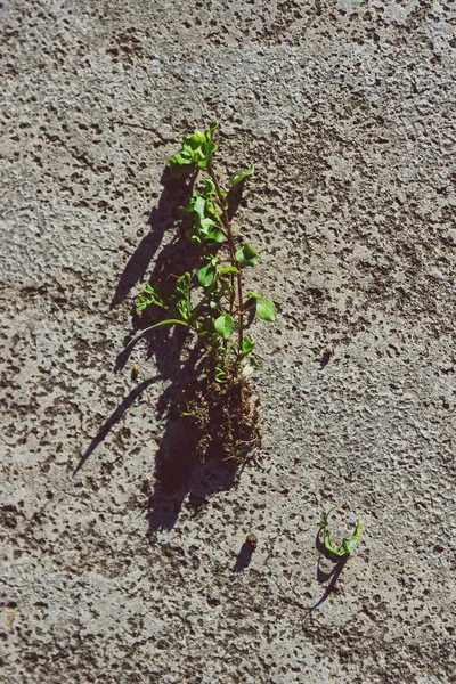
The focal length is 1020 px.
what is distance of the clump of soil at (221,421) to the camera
The clump of soil at (221,421) sits about 0.450 m away.

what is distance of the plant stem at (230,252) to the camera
The plant stem at (230,252) sits about 0.446 m away.

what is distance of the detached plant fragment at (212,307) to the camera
The detached plant fragment at (212,307) sits about 0.442 m away.

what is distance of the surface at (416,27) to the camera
The surface at (416,27) sits about 0.471 m away.

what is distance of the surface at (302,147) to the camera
The surface at (302,147) sits about 0.462 m away.

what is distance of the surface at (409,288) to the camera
The surface at (409,288) sits about 0.468 m away.

